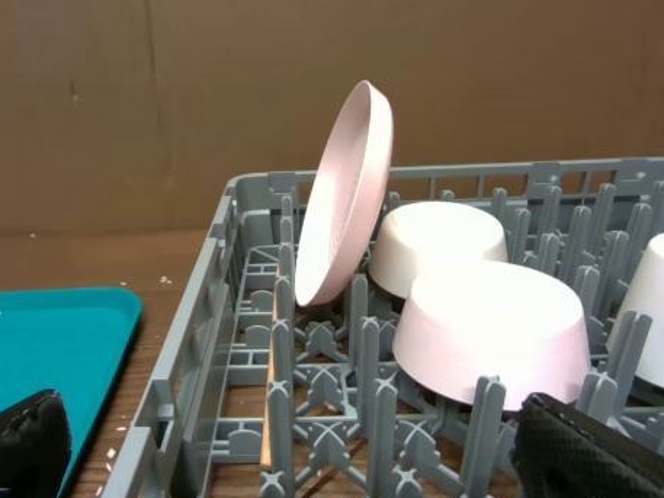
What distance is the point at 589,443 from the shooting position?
3.02 inches

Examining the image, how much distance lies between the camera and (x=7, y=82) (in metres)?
0.527

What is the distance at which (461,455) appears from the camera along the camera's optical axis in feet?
0.975

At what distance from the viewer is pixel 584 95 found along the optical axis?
581mm

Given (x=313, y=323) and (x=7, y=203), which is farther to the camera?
(x=7, y=203)

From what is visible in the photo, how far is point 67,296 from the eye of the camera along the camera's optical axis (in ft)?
1.426

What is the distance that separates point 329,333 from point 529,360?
150 mm

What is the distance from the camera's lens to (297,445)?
0.973ft

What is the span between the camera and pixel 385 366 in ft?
1.069

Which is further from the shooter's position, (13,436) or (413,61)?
(413,61)

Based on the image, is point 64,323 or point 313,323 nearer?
point 313,323

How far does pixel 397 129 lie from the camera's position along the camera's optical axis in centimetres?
58.3

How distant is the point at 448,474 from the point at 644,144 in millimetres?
533

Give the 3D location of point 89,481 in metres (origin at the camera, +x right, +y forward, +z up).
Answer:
(-0.146, 0.271, -0.140)

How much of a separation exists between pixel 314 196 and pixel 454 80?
24.4 cm

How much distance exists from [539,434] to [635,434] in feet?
0.904

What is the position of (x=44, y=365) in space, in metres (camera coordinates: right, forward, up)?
(-0.233, 0.361, -0.094)

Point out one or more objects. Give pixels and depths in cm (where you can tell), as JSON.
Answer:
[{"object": "plate", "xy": [347, 189]}, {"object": "grey rack", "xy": [193, 378], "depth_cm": 26.1}, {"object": "wooden stick", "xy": [270, 378]}]
